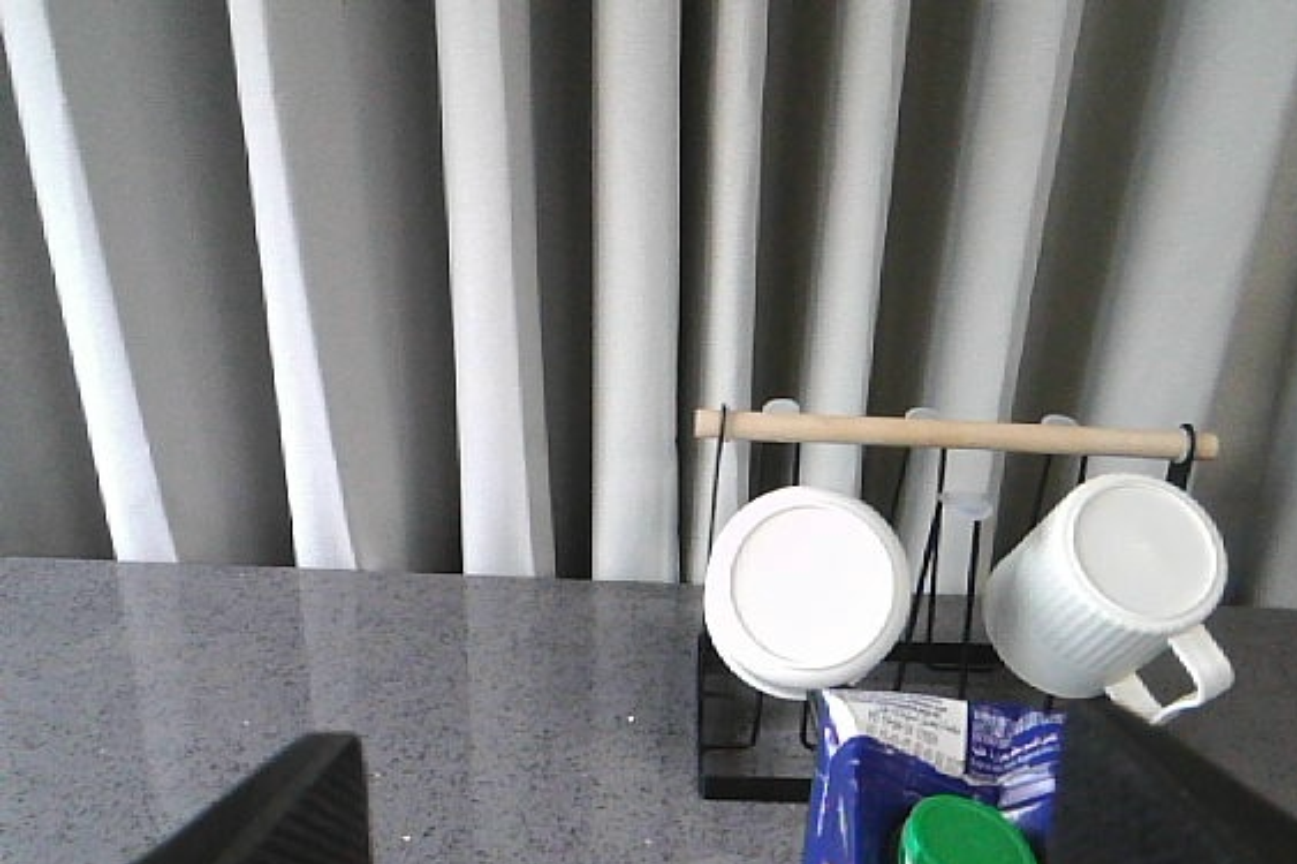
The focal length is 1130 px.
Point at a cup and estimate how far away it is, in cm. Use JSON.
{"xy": [1113, 581], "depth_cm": 47.3}
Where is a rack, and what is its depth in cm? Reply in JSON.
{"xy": [740, 766], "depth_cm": 55.8}
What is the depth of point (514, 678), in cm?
62.8
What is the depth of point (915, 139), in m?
0.63
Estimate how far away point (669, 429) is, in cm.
67.7
